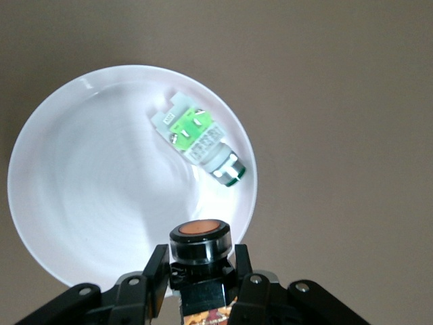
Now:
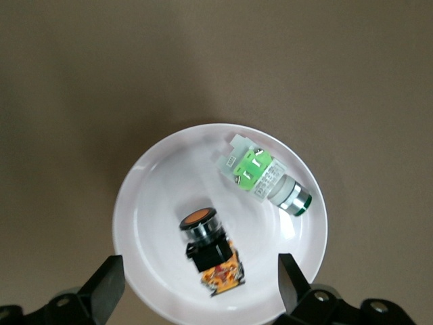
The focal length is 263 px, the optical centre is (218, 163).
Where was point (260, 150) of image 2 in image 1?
[201, 111]
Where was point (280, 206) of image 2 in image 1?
[213, 173]
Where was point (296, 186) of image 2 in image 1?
[232, 155]
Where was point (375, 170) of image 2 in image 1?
[305, 156]
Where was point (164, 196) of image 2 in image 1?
[84, 142]
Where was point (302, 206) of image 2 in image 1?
[236, 176]
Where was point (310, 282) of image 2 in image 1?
[229, 254]
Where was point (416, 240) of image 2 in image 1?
[326, 225]
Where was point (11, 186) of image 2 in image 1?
out of view
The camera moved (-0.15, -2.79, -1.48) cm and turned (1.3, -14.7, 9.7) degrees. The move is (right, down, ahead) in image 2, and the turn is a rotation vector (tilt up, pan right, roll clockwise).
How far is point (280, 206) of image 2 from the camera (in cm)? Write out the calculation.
In image 1: (213, 173)
Lens distortion: small
With the camera's turn undone = (213, 173) rotated by (-1.3, 14.7, -9.7) degrees = (284, 174)
Shift in y = 174 − 206 = -32 px
Pixels from centre = 174 − 163 = 11 px
Depth = (focal length × move down − pixels from centre × move ahead) ÷ shift = (263 × (-2.79) − 11 × (-1.48)) ÷ (-32) = (-733.77 − (-16.28)) ÷ (-32) = -717.49 ÷ (-32) = 22.4 cm
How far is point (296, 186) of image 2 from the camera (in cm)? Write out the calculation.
In image 1: (232, 155)
Lens distortion: small
With the camera's turn undone = (232, 155) rotated by (-1.3, 14.7, -9.7) degrees = (301, 152)
Shift in y = 152 − 186 = -34 px
Pixels from centre = 152 − 163 = -11 px
Depth = (focal length × move down − pixels from centre × move ahead) ÷ shift = (263 × (-2.79) − (-11) × (-1.48)) ÷ (-34) = (-733.77 − 16.28) ÷ (-34) = -750.05 ÷ (-34) = 22.1 cm
